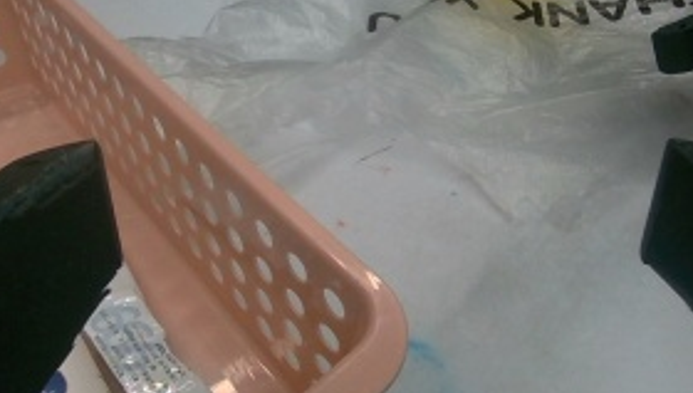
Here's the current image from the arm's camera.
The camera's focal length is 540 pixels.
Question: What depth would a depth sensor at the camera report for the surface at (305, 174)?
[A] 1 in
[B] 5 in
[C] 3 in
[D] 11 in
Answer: D

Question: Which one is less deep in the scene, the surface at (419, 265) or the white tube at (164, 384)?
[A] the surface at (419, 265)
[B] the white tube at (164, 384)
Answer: B

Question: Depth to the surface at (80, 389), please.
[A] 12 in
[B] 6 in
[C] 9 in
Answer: B

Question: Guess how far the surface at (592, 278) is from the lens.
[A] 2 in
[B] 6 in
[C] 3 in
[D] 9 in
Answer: D

